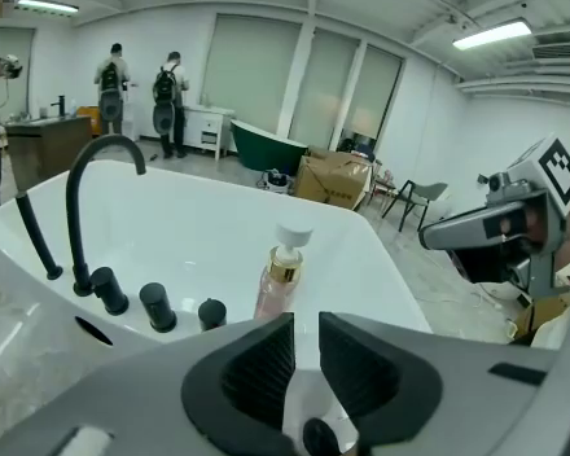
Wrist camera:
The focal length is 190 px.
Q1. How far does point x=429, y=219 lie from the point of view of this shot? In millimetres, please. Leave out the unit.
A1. 3058

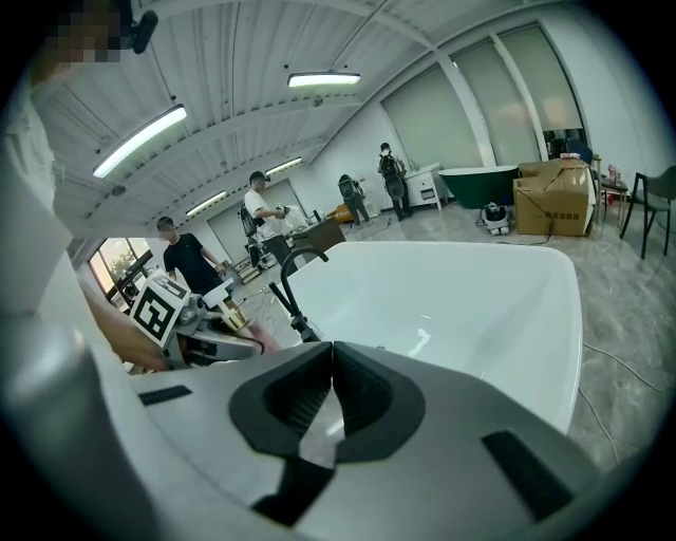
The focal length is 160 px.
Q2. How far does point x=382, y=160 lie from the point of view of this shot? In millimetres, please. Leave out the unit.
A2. 2666

